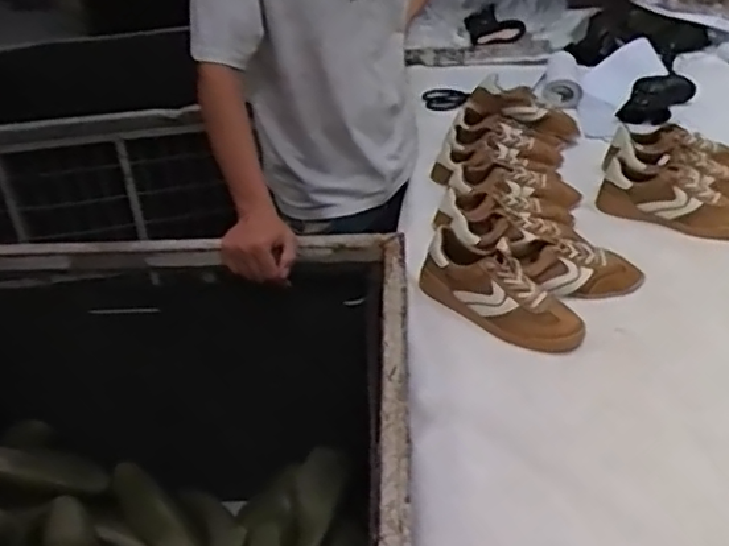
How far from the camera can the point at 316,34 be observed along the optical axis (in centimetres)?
118.4

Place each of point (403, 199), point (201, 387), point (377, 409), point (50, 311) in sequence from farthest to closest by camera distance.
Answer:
point (403, 199) → point (201, 387) → point (50, 311) → point (377, 409)

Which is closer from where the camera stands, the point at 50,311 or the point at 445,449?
the point at 445,449

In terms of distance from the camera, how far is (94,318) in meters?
1.14

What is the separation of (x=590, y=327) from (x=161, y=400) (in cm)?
71.8

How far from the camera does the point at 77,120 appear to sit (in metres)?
1.48

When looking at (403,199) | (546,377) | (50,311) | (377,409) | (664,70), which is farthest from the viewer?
(664,70)

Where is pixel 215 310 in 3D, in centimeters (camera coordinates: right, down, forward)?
(-23.1, 5.8, 114.6)

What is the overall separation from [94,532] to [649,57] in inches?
59.57

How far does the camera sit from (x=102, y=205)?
5.158ft

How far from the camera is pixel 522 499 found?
0.81 metres

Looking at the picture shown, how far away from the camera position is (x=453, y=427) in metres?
0.88

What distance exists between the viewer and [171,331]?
1.17m

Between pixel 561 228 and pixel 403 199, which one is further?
pixel 403 199

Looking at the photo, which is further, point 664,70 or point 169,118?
point 664,70

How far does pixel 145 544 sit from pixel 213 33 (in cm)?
81.8

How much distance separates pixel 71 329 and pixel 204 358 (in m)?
0.21

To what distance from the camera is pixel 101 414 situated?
127.5cm

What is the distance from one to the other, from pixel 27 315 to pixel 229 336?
1.002 feet

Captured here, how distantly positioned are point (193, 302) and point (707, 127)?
46.43 inches

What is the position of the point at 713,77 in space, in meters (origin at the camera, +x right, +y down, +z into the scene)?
(0.861, -0.483, 1.817)

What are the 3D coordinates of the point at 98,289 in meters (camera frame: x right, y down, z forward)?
(-0.398, 0.025, 1.103)

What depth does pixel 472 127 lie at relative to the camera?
1.48 m
